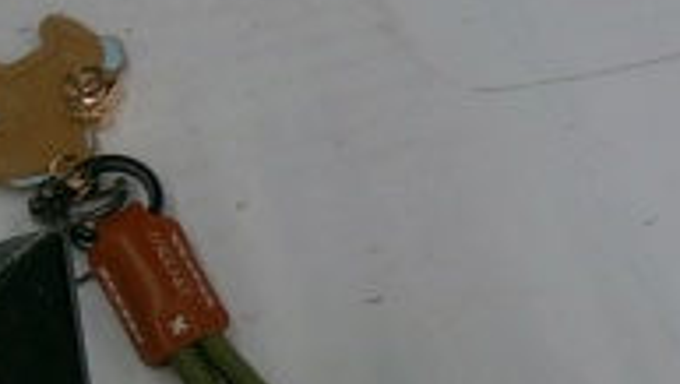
* **the surface at (216, 181) distance from viewpoint:** 21.2cm
* **depth to the surface at (93, 184):** 19.7cm
* **nearer of the surface at (551, 44) and the surface at (618, 287):** The surface at (618, 287)
* **the surface at (311, 125) depth (from camera):** 22.5cm
* **direct distance the surface at (551, 44)–the surface at (311, 125):** 8.9cm
